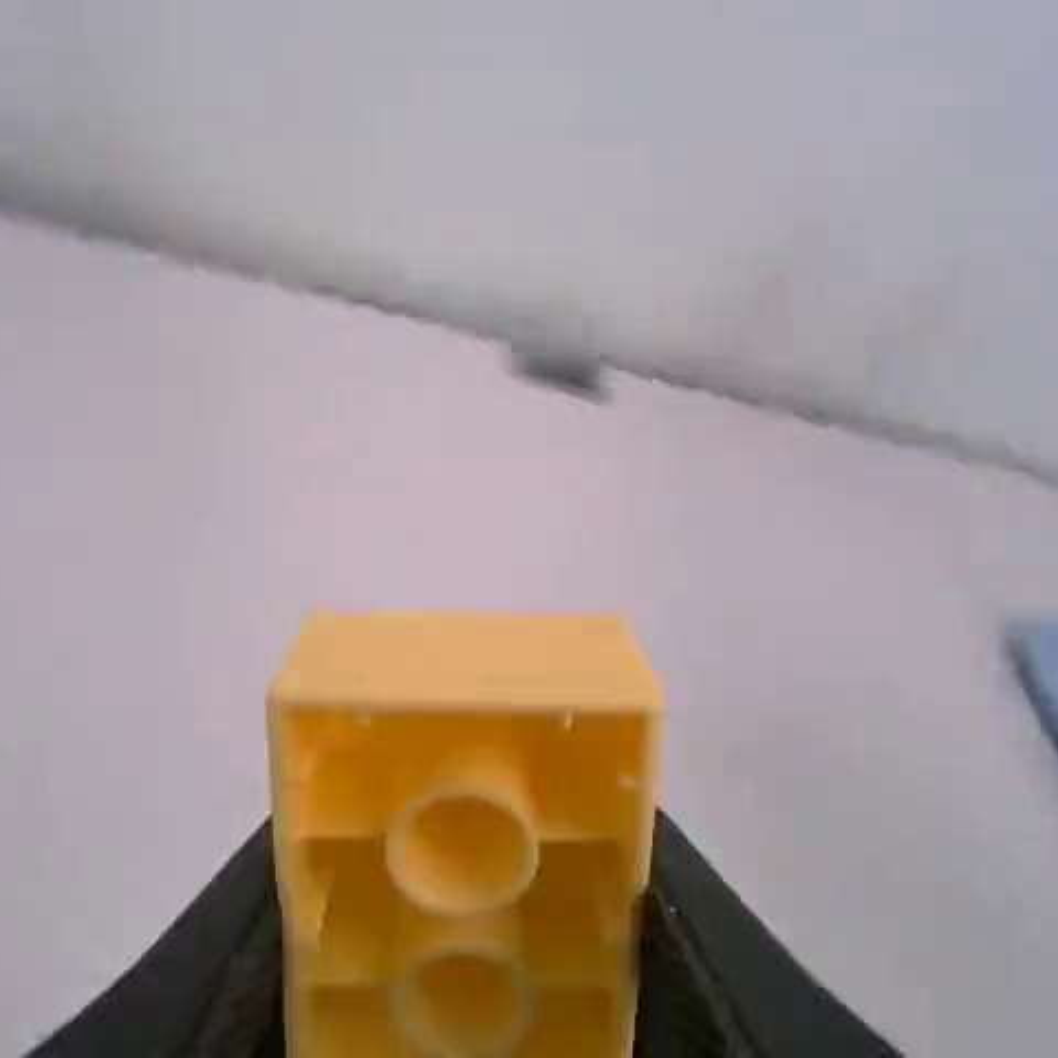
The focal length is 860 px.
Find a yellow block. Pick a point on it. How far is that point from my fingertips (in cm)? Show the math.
Where the fingertips would meet: at (464, 849), depth: about 9.5 cm
Yellow block: at (463, 664), depth: about 7.9 cm
Forward = object depth - fingertip depth = 7.9 - 9.5 = -1.6 cm
Right of the fingertips: about 0.0 cm
Down from the fingertips: about -2.3 cm
Total distance = sqrt(forward^2 + right^2 + down^2) = sqrt((-1.6)^2 + 0.0^2 + (-2.3)^2) = 2.8 cm
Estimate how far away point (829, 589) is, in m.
0.56
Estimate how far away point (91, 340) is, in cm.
39.6
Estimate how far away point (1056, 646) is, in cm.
64.2
